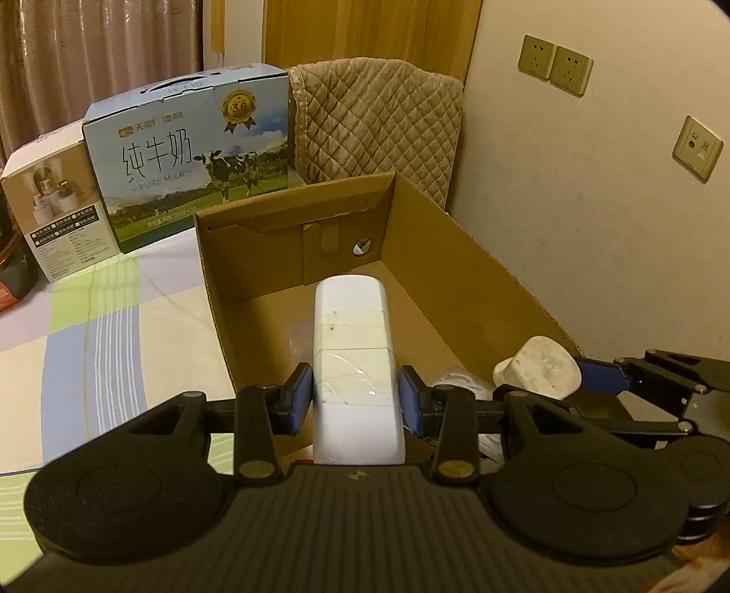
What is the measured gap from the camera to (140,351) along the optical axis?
30.6 centimetres

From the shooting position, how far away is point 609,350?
1.949ft

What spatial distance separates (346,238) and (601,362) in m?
0.284

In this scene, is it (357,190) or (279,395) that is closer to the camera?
(279,395)

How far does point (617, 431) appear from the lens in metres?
0.095

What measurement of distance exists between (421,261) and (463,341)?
3.71 inches

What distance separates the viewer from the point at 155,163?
0.350m

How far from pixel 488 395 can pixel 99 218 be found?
487mm

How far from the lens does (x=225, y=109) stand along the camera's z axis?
14.15 inches

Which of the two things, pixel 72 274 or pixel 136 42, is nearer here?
pixel 72 274

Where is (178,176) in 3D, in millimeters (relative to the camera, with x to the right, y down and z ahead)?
(-232, -146, 382)

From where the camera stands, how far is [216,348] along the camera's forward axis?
0.326 m

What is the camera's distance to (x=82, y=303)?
33.2 centimetres

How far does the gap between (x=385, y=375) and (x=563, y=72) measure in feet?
2.290

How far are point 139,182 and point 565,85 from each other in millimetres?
752

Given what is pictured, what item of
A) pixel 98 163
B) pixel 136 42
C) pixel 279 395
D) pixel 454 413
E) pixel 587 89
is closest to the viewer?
pixel 454 413

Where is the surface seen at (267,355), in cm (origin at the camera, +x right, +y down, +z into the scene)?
(-8.8, 6.5, 32.3)

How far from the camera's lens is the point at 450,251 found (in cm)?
30.7

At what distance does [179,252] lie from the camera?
0.412 meters

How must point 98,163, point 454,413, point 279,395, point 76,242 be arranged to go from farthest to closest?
point 76,242
point 98,163
point 279,395
point 454,413

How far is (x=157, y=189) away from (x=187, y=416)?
1.311 ft

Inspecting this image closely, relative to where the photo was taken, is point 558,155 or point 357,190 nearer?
point 357,190

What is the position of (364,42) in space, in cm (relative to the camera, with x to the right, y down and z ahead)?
(1.5, -46.4, 51.8)
